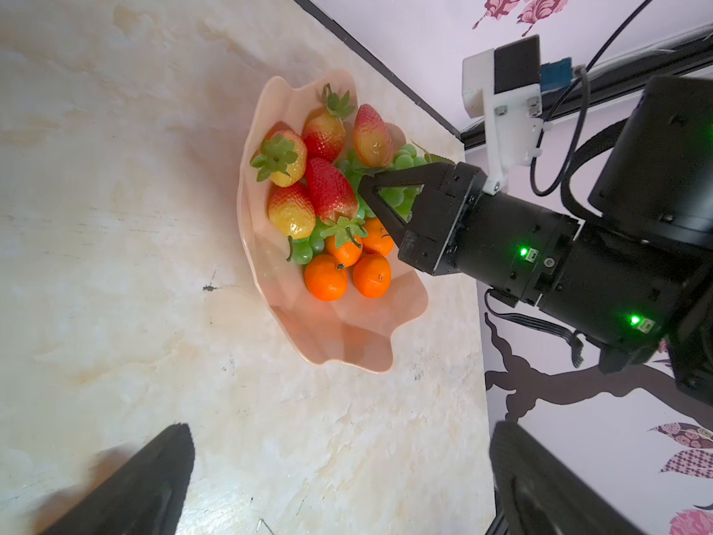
1. With depth held fixed, what translation aligns the gripper with the strawberry seen at (323, 127)? Answer in a sentence.
The gripper is lined up with the strawberry seen at (323, 127) once it moves 1.2 cm left and 6.2 cm up.
2. how far ahead along the gripper direction is the strawberry seen at (323, 127)
Answer in a sentence.
In the gripper's forward direction, the gap from the tips to the strawberry seen at (323, 127) measures 23.2 cm.
3. Give the depth of the fruit bowl seen at (345, 329) relative to the camera. Answer in a sentence.
The camera is separated from the fruit bowl seen at (345, 329) by 30.4 cm.
